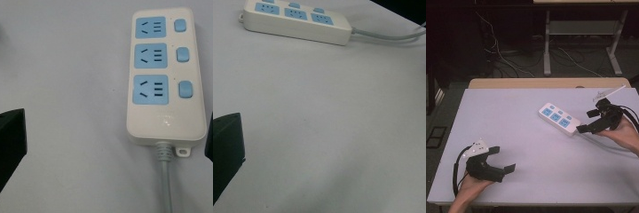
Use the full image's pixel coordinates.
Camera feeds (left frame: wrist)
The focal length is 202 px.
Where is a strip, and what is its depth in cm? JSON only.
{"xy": [165, 74], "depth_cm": 20.4}
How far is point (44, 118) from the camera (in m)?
0.245
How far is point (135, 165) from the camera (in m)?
0.199
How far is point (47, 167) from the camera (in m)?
0.218
